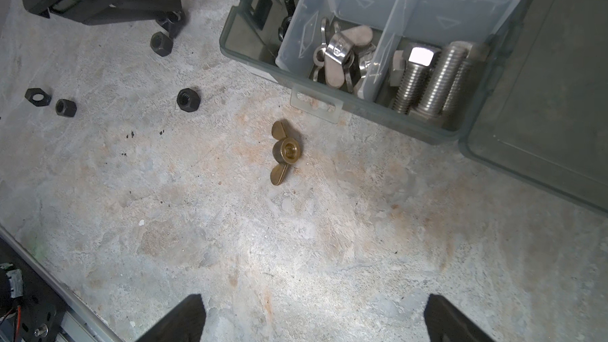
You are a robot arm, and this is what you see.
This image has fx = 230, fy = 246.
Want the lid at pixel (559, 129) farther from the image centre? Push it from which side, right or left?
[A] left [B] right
A
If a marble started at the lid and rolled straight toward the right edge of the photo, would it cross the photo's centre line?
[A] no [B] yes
A
